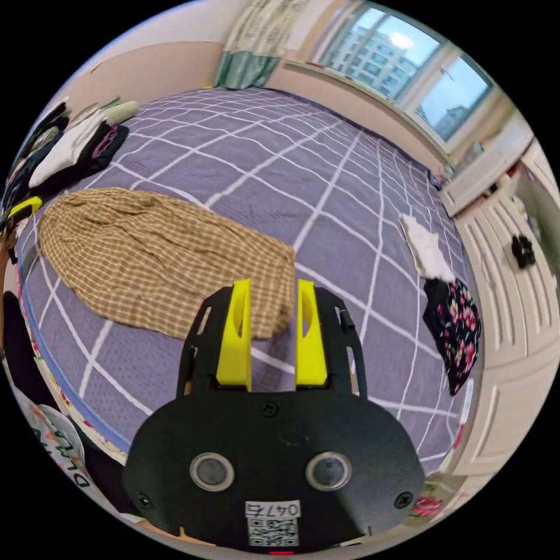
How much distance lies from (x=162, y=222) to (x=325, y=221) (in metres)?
0.352

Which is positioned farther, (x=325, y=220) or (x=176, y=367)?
(x=325, y=220)

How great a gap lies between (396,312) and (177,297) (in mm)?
456

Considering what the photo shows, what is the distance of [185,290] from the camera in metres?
0.217

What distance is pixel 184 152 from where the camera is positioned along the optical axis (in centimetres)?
32.7

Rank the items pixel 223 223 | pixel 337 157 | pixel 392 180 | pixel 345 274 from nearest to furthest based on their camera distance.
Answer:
pixel 223 223, pixel 345 274, pixel 337 157, pixel 392 180

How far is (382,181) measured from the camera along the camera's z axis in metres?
0.609

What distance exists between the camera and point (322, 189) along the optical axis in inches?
16.71

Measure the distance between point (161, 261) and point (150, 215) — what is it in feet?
0.365

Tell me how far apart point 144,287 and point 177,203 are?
0.171 meters

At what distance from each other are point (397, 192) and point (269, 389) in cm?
95.3

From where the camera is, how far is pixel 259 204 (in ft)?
1.096

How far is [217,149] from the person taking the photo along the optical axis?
0.367m

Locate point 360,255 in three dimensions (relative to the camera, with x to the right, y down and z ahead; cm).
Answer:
(19.0, -6.6, 36.4)

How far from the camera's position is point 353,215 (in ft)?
1.366

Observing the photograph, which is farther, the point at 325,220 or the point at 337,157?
the point at 337,157

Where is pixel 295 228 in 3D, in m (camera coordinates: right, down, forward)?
(0.029, -0.115, 0.337)

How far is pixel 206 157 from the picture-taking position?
0.342m

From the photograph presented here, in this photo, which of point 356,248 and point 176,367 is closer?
point 176,367

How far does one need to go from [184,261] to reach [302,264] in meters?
0.208

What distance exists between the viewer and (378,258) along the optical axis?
15.02 inches

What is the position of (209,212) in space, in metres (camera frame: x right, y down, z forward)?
(-0.138, -0.135, 0.276)

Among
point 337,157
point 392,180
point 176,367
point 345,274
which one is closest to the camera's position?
point 176,367
